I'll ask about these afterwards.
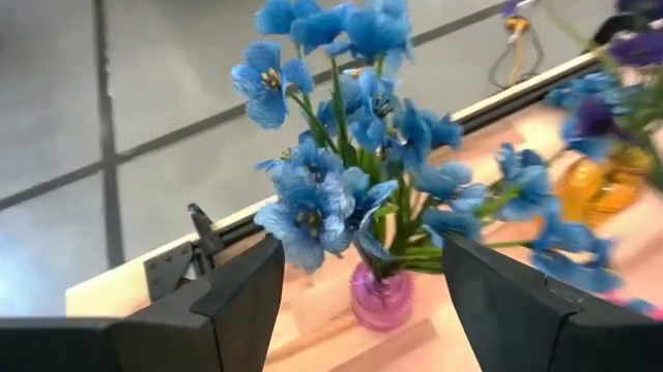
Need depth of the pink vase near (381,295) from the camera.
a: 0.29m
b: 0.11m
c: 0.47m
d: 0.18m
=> a: 0.29m
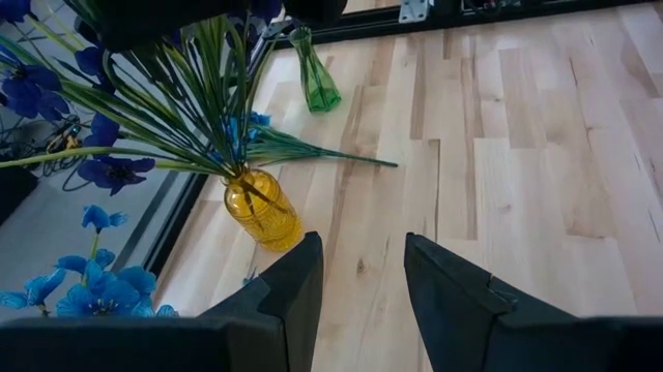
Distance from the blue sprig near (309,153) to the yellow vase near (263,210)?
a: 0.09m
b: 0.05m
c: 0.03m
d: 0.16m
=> d: 0.16m
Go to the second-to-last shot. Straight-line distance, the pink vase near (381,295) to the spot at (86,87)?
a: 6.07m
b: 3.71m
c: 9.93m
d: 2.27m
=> d: 2.27m
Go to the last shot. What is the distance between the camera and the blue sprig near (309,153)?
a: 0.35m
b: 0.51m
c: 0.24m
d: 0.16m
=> b: 0.51m
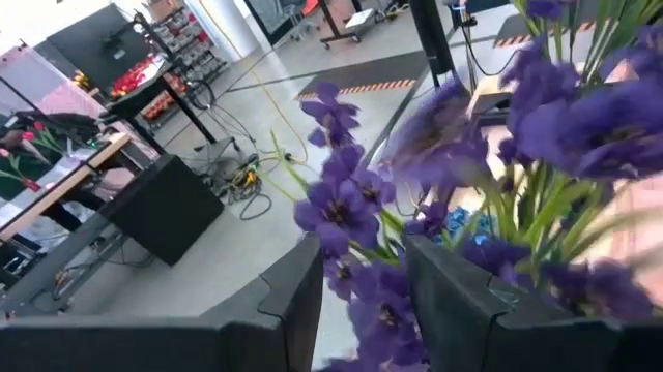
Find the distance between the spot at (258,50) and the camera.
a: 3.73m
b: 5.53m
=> b: 5.53m
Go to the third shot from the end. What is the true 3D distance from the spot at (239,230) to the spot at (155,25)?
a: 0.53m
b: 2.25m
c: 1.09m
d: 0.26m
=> b: 2.25m
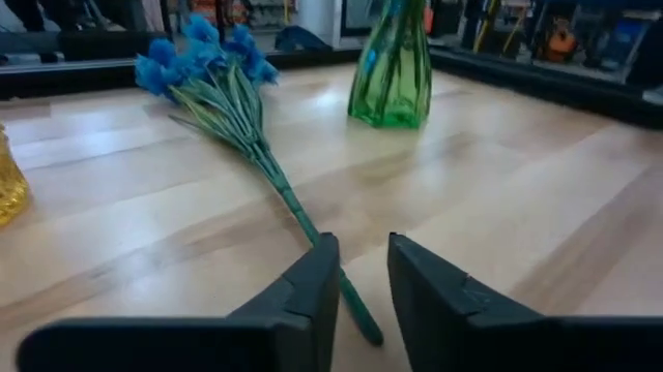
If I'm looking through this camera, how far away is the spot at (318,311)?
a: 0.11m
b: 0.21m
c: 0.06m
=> c: 0.06m
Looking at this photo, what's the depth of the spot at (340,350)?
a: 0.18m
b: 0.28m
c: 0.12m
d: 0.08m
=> c: 0.12m
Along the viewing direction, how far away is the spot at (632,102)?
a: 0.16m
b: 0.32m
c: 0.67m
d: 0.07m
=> b: 0.32m
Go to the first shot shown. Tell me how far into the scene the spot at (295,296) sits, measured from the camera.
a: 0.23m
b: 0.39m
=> b: 0.39m
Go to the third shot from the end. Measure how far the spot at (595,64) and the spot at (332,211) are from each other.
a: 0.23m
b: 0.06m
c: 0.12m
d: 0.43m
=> d: 0.43m
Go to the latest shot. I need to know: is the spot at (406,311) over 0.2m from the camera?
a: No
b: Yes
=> a: No
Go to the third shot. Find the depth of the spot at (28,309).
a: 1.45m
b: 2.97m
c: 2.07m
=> c: 2.07m
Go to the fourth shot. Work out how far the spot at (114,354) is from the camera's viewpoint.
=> 0.04m
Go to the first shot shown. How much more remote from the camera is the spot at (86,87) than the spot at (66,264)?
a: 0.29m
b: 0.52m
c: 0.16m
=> b: 0.52m
